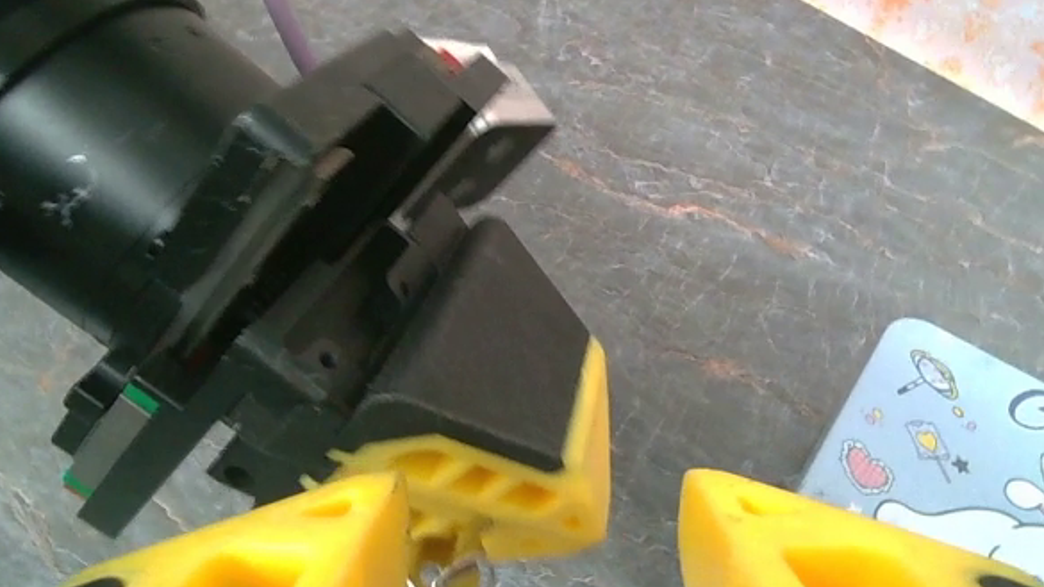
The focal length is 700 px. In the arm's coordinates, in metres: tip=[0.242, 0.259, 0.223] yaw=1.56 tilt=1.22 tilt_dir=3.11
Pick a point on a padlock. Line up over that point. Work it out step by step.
Padlock: at (445, 573)
Going straight down, the gripper lands: below the picture
Error right in the picture ≈ -0.017 m
Error up in the picture ≈ 0.007 m
Picture right, in the arm's axes = (cos(yaw), sin(yaw)) = (cos(1.56), sin(1.56)) = (0.011, 1.000)
Picture up, in the arm's axes = (-sin(yaw), cos(yaw)) = (-1.000, 0.011)
Move = error right · picture right + error up · picture up = -0.017 · (0.011, 1.000) + 0.007 · (-1.000, 0.011) = (-0.007, -0.017) m
New position = tip + move = (0.242, 0.259) + (-0.007, -0.017) = (0.235, 0.242) m
Length of the move = √((-0.007)² + (-0.017)²) = 0.018 m
Lined up before the move (within 0.02 m)? 0.018 < 0.02, so yes
